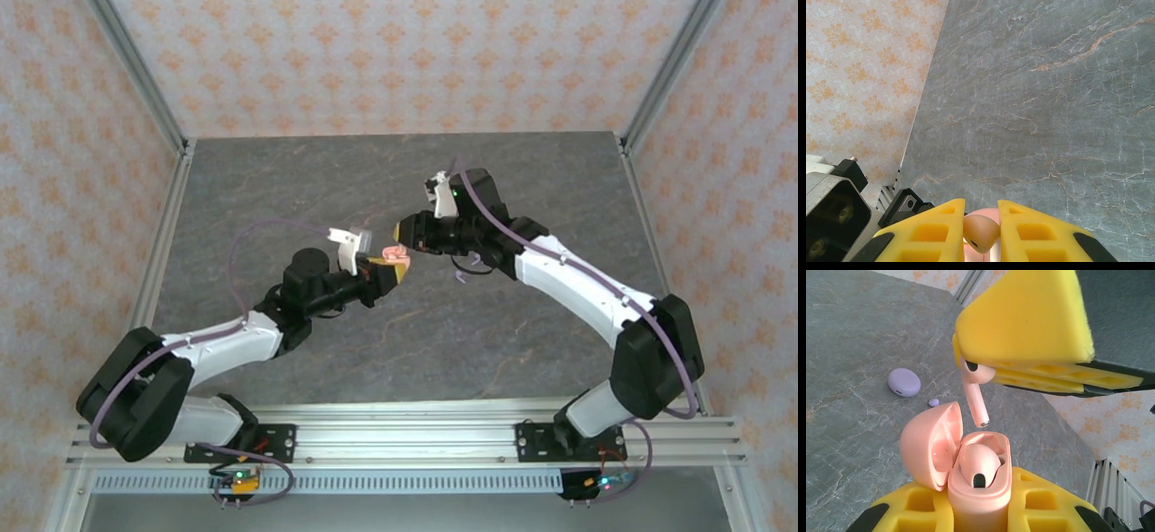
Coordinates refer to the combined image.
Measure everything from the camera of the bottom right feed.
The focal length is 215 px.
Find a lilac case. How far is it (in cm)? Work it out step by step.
Location: (904, 382)
Edge pixels: (888, 375), (919, 390)
Size in pixels = √((919 - 888)² + (390 - 375)²) = 34 px
True size ≈ 4.9 cm
Distance = focal length · true size / size in pixels = 215 · 4.9 / 34 = 31.0 cm
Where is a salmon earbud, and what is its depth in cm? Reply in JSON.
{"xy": [976, 401], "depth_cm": 8.3}
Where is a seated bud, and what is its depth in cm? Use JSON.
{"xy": [978, 462], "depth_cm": 6.4}
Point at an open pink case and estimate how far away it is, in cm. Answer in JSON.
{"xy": [928, 450], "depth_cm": 6.0}
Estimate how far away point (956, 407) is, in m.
0.094
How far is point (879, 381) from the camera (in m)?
0.315
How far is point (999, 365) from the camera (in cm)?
7.0
